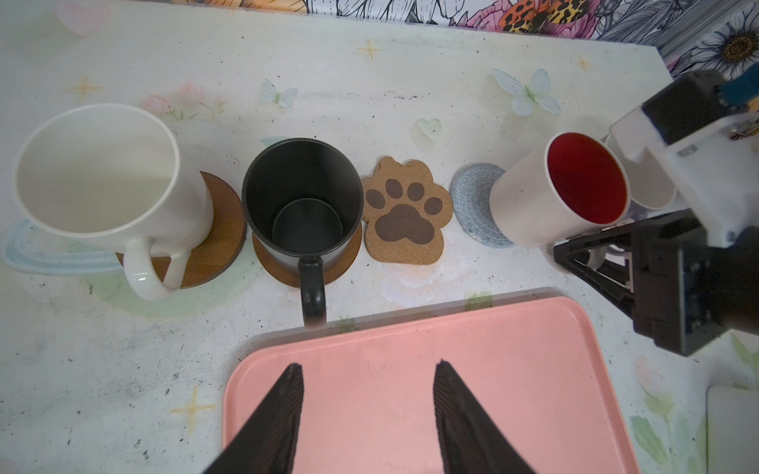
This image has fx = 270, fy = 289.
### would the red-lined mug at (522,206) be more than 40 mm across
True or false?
true

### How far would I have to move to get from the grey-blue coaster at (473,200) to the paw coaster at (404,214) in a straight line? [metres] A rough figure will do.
0.09 m

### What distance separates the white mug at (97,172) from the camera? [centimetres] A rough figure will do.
19 cm

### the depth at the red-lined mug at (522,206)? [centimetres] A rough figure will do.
24 cm

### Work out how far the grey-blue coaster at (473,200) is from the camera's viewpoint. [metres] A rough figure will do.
0.32 m

